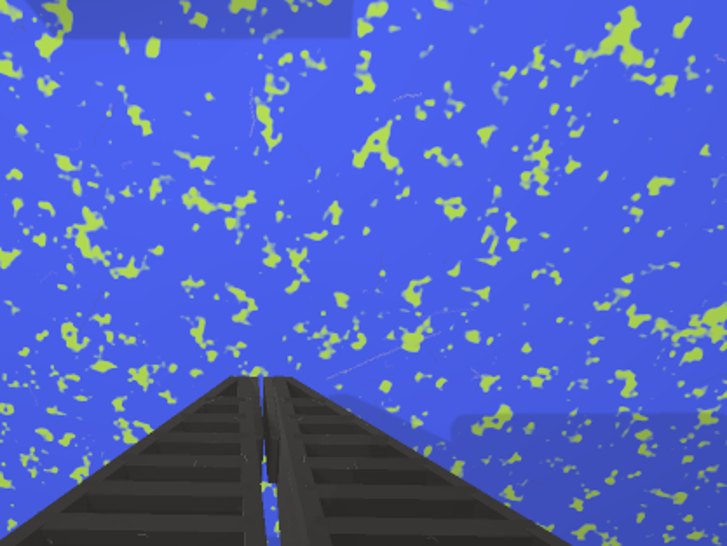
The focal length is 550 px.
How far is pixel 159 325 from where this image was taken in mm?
133

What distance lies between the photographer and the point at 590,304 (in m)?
0.151

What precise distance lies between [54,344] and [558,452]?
0.135 m

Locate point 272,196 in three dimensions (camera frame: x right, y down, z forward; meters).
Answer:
(-0.022, -0.018, 0.126)

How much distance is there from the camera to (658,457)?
0.562 feet

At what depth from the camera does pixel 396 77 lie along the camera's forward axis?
122 millimetres

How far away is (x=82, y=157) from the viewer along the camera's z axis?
0.114 m

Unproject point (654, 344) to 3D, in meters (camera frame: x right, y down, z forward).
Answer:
(0.066, 0.017, 0.158)

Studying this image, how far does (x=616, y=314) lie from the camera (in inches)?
6.02

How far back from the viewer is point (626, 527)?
0.588ft

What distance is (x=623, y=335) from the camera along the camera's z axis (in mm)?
156

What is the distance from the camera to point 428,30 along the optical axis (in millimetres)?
120

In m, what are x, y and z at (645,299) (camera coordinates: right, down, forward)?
(0.063, 0.005, 0.153)
